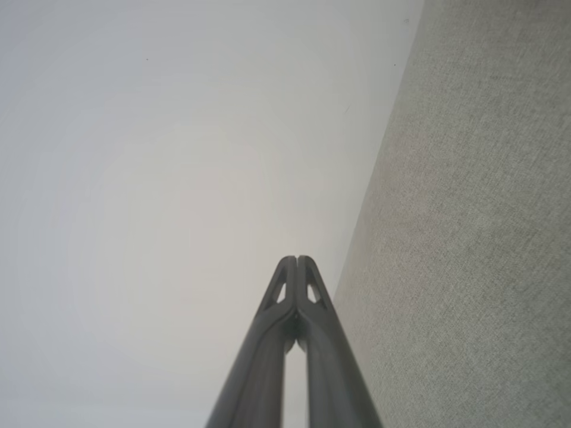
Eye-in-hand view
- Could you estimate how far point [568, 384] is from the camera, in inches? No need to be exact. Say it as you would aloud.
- five inches
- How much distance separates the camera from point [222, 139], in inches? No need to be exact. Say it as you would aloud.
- twenty-one inches
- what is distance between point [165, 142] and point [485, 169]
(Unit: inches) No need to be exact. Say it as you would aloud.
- twenty inches
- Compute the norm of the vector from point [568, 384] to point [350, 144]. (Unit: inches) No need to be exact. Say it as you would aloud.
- nineteen inches
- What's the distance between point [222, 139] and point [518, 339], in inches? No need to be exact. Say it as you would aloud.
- twenty inches
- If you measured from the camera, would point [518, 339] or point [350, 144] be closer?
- point [518, 339]
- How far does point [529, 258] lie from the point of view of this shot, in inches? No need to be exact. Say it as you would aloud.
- six inches
